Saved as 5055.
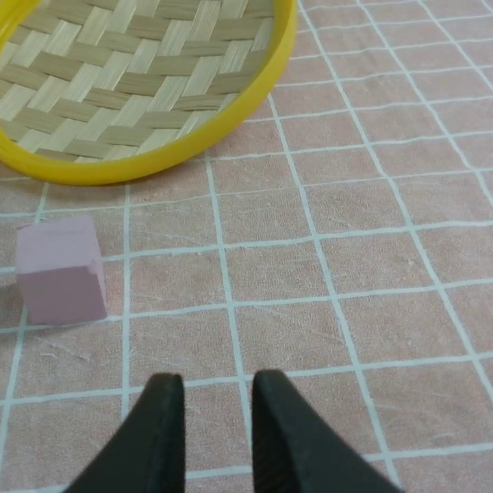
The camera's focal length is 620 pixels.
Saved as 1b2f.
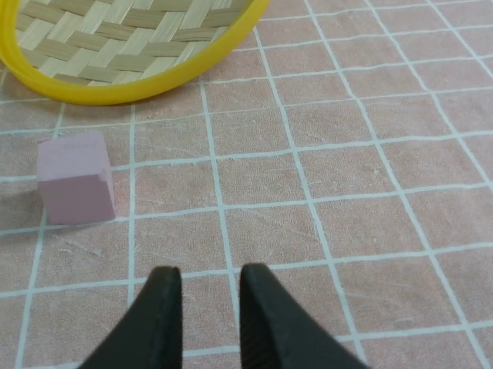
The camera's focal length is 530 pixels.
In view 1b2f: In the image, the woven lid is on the left.
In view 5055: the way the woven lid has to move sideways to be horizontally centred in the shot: right.
